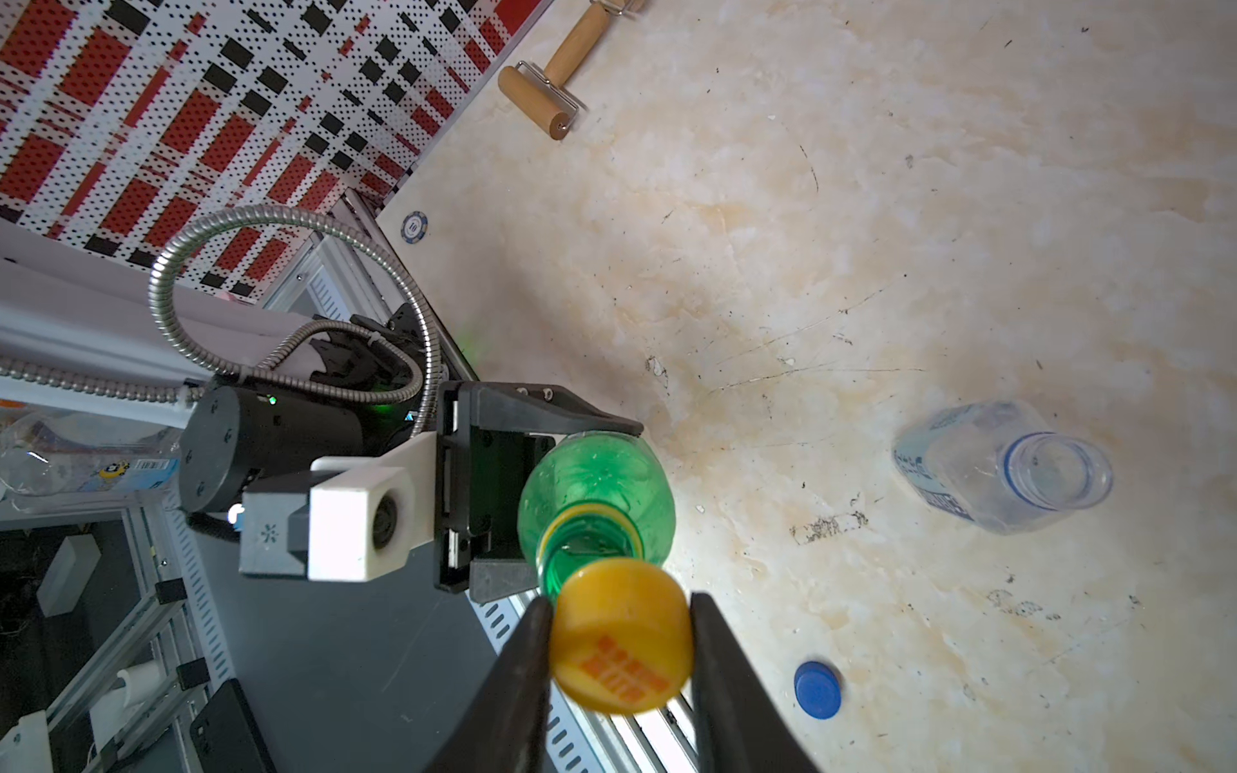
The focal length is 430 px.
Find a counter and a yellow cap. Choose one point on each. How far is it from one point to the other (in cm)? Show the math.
Counter: at (870, 234), depth ≈ 36.7 cm
Yellow cap: at (623, 635), depth ≈ 8.1 cm
Offset across the image ≈ 26.4 cm
Depth offset = 36.7 − 8.1 = 28.6 cm
Distance = √(offset across the image² + depth offset²) = √(26.4² + 28.6²) = 38.9 cm
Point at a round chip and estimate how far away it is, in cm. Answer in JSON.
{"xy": [414, 227], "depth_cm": 54.8}
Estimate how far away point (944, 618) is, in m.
0.311
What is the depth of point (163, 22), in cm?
40.2
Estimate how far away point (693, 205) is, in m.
0.426
